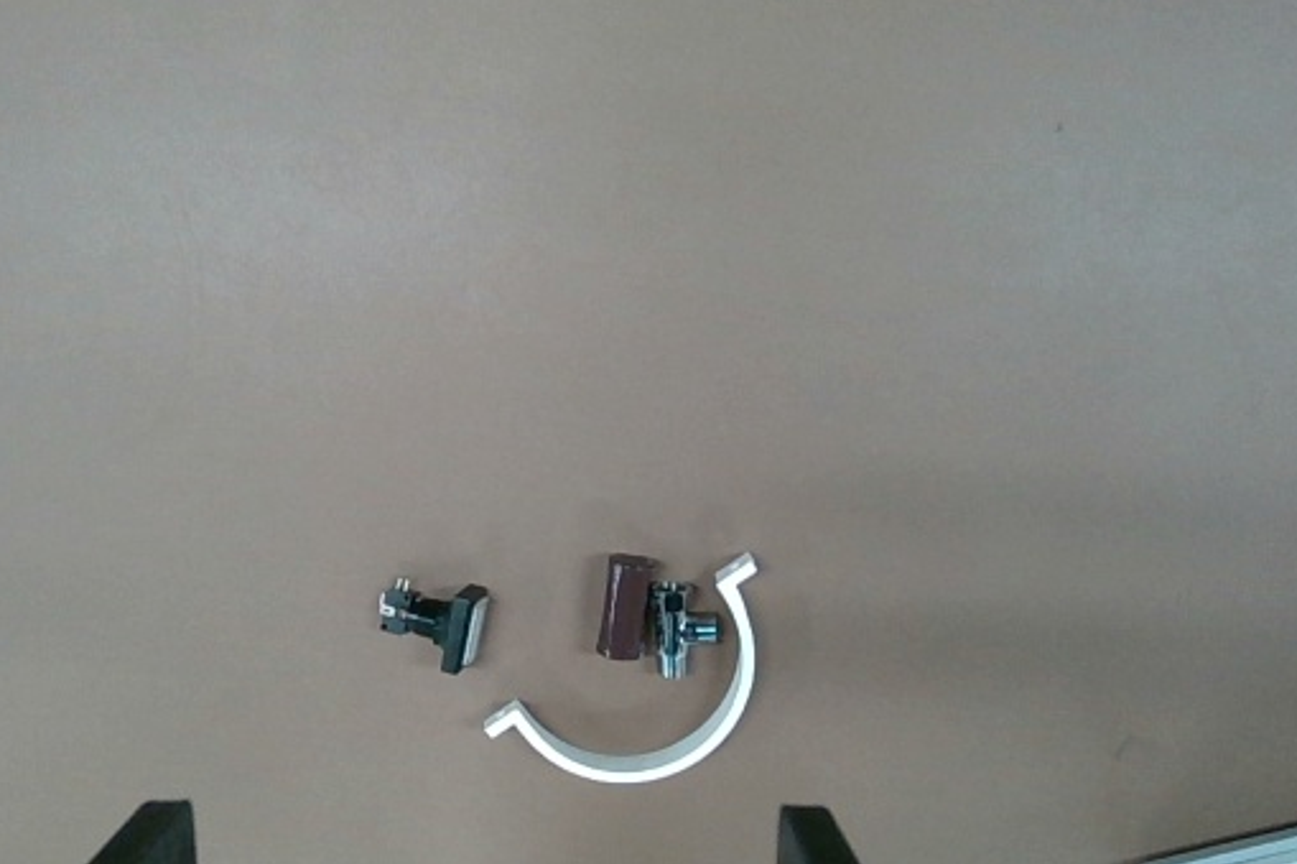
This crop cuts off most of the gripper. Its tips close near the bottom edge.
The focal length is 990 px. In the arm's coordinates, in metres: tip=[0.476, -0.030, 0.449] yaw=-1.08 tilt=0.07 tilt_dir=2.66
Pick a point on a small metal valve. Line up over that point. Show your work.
Small metal valve: pixel (452, 623)
Spot straight below the gripper: (576, 493)
Offset right in the picture ~ -0.076 m
Offset up in the picture ~ -0.076 m
Picture right, in the arm's axes = (cos(yaw), sin(yaw)) = (cos(-1.08), sin(-1.08)) = (0.471, -0.882)
Picture up, in the arm's axes = (-sin(yaw), cos(yaw)) = (0.882, 0.471)
Move = offset right * picture right + offset up * picture up = -0.076 * (0.471, -0.882) + (-0.076) * (0.882, 0.471) = (-0.103, 0.031) m
New position = tip + move = (0.476, -0.030) + (-0.103, 0.031) = (0.373, 0.001) m
Length of the move = sqrt((-0.103)**2 + 0.031**2) = 0.108 m
Lined up before the move (within 0.02 m)? 0.108 >= 0.02, so no
